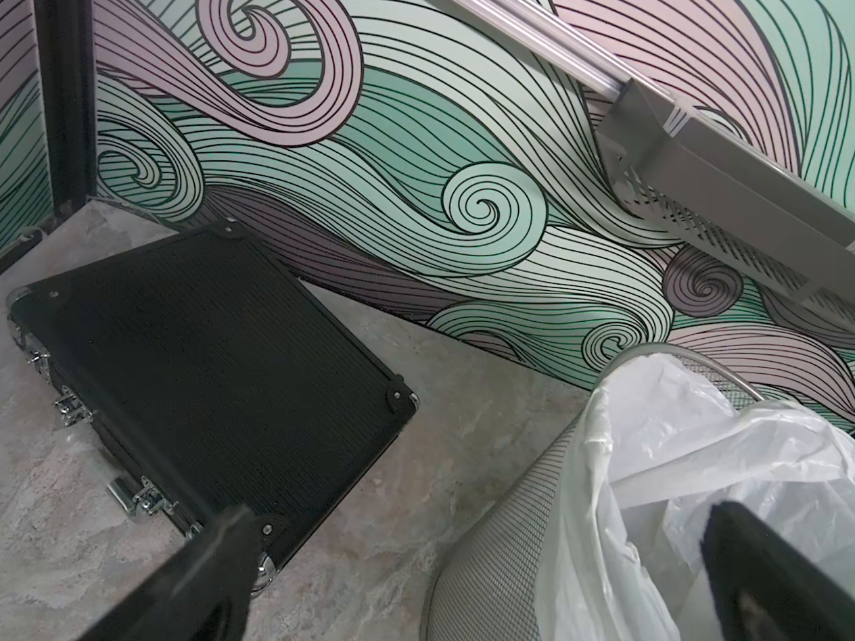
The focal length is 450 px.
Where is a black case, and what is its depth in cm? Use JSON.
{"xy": [239, 402], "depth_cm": 39.1}
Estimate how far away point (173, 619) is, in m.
0.07
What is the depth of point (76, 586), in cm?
32.0
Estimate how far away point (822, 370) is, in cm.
71.3
